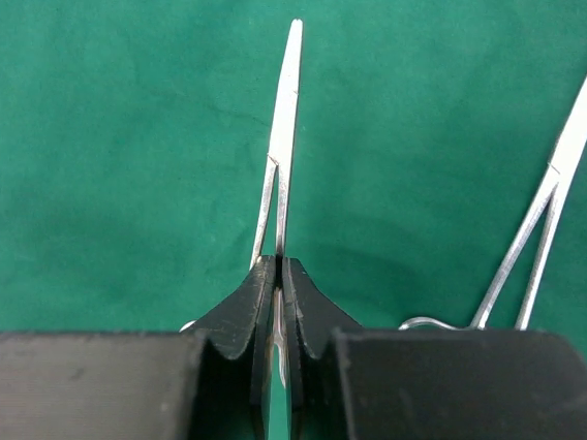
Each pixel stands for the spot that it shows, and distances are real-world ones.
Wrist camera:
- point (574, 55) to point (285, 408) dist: 7.6 in
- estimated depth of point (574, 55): 5.6 in
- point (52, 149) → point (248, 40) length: 5.3 in
